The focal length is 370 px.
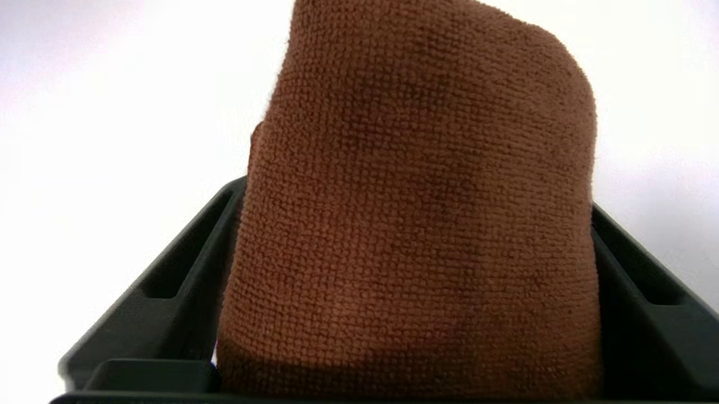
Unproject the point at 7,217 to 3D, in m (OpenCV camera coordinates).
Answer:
(-0.127, 0.005, 0.129)

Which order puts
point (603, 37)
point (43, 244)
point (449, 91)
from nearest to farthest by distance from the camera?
point (449, 91)
point (43, 244)
point (603, 37)

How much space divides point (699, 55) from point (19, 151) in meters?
0.28

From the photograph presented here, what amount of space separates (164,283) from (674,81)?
0.694ft

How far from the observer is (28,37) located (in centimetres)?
14.3

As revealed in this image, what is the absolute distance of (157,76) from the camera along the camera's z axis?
14.2cm

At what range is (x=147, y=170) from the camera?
0.14 m

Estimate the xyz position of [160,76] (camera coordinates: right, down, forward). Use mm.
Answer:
(-79, -50, 142)

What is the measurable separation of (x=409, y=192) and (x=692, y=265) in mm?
152

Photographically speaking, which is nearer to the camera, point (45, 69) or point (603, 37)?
point (45, 69)

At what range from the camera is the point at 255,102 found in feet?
0.48

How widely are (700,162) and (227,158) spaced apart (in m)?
0.19

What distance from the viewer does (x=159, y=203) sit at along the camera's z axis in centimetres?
13.4

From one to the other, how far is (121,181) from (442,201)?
0.13 metres

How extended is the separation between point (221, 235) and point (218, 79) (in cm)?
8.1

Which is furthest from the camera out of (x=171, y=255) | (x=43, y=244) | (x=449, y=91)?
(x=43, y=244)

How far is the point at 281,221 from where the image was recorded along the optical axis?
57mm

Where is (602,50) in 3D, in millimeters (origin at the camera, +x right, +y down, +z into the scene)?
(109, -70, 164)

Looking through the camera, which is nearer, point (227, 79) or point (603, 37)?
point (227, 79)

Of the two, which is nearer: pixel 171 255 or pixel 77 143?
pixel 171 255

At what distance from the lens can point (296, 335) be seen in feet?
0.19

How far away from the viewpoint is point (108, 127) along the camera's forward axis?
0.451ft

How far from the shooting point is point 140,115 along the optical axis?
13.9 centimetres
